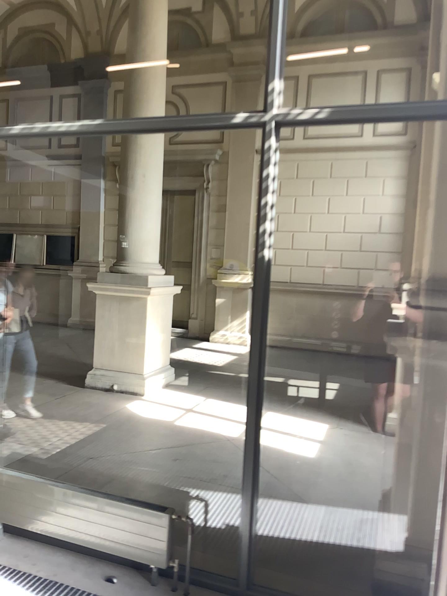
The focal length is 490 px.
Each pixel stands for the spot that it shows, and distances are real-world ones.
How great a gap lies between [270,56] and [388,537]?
2.54 m

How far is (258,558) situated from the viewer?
275cm

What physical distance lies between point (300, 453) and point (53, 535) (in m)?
2.27

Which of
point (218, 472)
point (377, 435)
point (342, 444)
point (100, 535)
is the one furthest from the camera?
point (377, 435)

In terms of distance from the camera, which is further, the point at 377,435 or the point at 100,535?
the point at 377,435

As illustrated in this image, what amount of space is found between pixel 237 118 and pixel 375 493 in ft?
9.35

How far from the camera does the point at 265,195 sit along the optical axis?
2.29 meters

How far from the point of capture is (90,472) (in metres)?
3.69

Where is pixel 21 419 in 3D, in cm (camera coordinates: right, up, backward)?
(-196, -124, -477)

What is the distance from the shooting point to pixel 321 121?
7.35 ft

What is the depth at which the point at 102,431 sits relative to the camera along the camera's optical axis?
461 cm

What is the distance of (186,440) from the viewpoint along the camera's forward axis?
4.49 metres

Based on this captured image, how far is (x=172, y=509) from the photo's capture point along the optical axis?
315 centimetres

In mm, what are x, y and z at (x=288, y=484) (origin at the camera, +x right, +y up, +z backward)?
(498, -1454, -3703)

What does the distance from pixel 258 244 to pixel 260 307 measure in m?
0.30

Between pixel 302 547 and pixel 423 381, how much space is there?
4.11 ft

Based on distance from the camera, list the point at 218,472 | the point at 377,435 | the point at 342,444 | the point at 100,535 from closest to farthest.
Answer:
the point at 100,535, the point at 218,472, the point at 342,444, the point at 377,435

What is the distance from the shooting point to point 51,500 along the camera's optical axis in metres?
2.64

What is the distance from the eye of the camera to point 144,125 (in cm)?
254

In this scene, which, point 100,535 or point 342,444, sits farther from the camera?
point 342,444

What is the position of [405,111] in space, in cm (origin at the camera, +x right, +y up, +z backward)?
(79, 77, -211)

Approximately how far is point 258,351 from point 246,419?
336 millimetres
